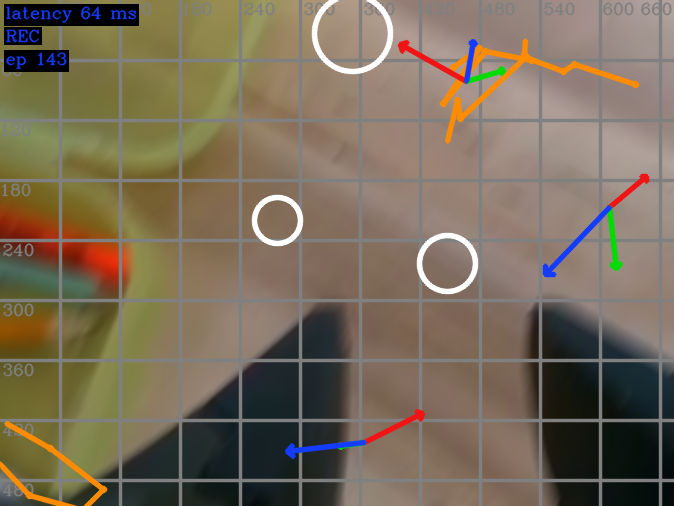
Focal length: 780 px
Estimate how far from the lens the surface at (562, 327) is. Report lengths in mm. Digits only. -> 97
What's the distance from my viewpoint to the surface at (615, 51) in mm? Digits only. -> 224
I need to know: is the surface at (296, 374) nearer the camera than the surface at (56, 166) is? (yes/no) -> yes
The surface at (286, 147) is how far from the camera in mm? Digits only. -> 231
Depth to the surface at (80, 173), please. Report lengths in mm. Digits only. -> 236
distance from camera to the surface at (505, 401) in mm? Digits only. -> 217
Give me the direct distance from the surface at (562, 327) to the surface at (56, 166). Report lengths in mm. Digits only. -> 184
